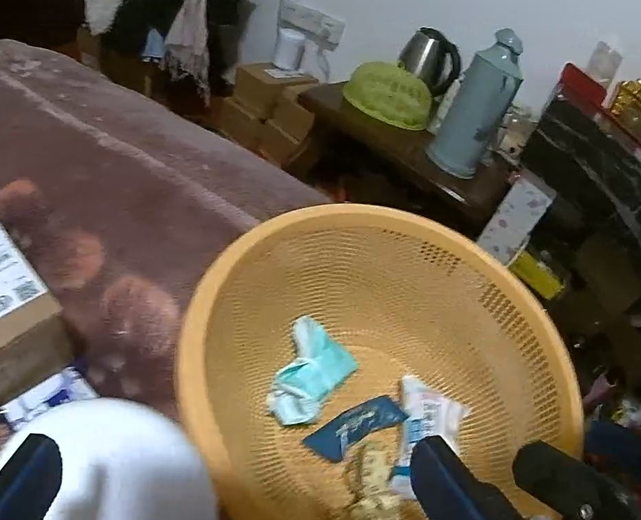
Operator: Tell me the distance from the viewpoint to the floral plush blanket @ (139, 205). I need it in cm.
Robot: Its depth is about 41.3 centimetres.
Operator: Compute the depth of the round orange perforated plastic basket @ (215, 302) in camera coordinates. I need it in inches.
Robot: It's about 9.5 inches away.
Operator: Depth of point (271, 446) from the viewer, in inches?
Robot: It's roughly 11.2 inches from the lens.
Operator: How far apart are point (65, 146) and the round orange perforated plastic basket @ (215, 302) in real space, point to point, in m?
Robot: ~0.374 metres
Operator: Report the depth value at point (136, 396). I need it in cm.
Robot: It's about 29.4 centimetres away.
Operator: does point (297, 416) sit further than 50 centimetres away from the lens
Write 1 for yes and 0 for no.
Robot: 0
